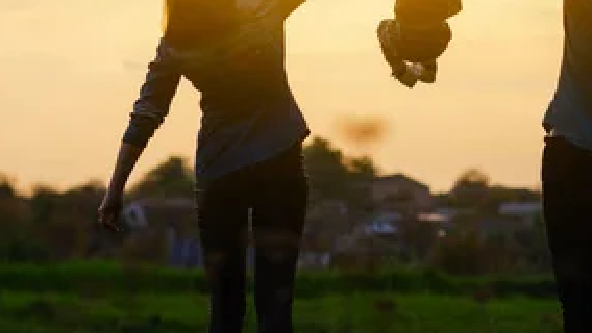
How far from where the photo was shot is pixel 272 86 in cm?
719

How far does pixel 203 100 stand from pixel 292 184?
507mm

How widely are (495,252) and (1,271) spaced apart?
283 inches

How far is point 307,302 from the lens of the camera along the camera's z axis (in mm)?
22002

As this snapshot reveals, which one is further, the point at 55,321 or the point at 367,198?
the point at 55,321

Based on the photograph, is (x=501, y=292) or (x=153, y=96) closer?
(x=153, y=96)

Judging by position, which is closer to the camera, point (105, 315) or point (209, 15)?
point (209, 15)

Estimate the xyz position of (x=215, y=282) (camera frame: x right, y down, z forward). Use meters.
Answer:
(-0.31, 0.45, 7.24)

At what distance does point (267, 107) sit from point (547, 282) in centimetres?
2029

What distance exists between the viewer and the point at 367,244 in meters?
7.39

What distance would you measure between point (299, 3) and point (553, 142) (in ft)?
3.81

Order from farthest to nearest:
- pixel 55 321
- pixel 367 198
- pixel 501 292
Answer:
1. pixel 501 292
2. pixel 55 321
3. pixel 367 198

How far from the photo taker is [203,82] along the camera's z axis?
23.9 ft

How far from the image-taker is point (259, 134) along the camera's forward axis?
7151 millimetres

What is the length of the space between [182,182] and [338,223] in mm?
5494

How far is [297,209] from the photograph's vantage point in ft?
23.6

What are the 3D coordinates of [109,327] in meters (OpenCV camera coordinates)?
(-1.78, 1.54, 17.74)

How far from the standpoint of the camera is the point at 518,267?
2858cm

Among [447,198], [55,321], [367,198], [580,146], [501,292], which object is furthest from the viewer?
[501,292]

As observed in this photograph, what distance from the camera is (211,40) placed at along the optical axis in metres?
7.19

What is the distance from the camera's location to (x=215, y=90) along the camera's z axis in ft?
23.7

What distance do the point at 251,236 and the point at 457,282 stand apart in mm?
18727

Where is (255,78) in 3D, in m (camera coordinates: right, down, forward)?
(-0.16, -0.35, 7.18)
